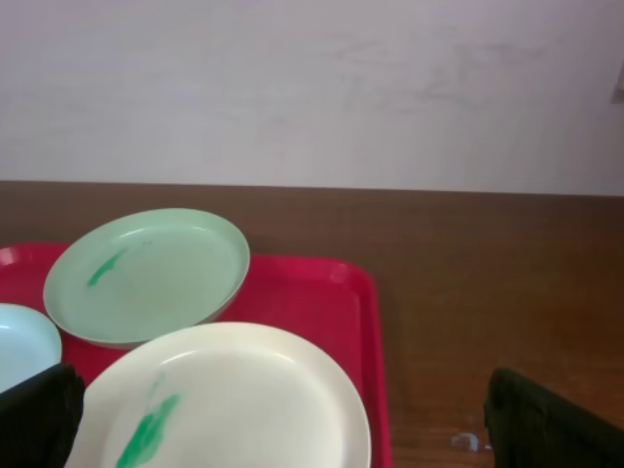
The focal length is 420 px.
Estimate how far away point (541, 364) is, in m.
0.317
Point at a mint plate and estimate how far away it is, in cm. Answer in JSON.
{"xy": [150, 272], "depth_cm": 42.0}
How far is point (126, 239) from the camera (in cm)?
45.4
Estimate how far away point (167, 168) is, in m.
0.634
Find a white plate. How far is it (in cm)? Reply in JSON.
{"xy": [233, 389], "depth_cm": 30.1}
